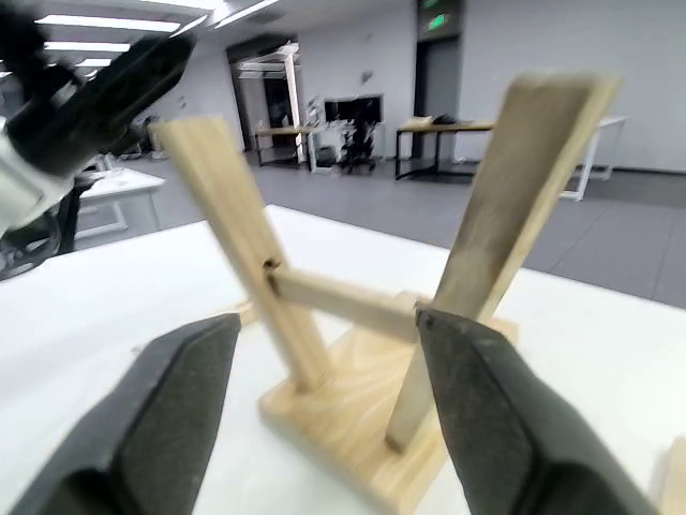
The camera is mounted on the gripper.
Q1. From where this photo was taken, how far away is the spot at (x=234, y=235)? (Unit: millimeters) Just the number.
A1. 194

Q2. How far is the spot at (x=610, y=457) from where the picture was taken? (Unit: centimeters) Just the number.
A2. 5.0

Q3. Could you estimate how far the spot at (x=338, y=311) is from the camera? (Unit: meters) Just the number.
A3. 0.191

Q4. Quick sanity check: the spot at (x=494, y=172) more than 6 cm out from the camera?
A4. yes

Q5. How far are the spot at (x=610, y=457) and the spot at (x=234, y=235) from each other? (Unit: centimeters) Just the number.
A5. 18.7

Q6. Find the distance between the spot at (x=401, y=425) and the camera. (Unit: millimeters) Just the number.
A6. 221

